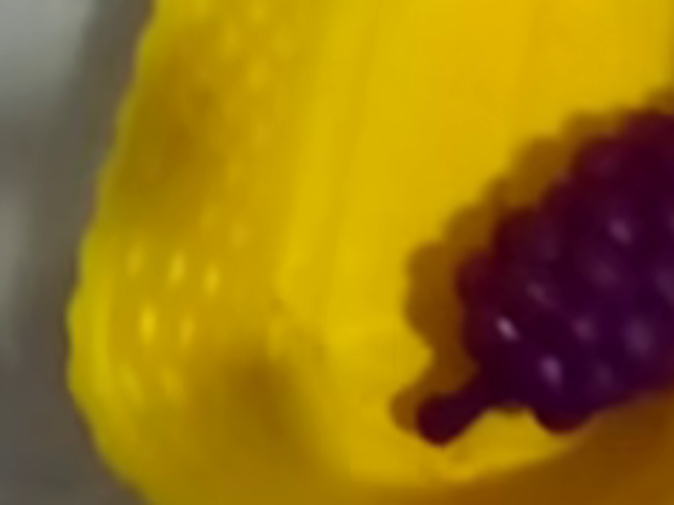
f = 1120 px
Q1. Need depth of the basket @ <170, 225> from the camera. (Unit: inches) A rough figure will do.
A1. ~10 inches

Q2. The surface at <509, 428> farther than the surface at <147, 222> by, in inches? A rough figure will do.
A2. ~3 inches

Q3. What's the distance to the surface at <374, 35> from the camera position, in inches? A rough figure will do.
A3. ~14 inches

Q4. Compare the depth of the surface at <233, 30> and the surface at <7, 357>. Which is farther?
A4. The surface at <7, 357>

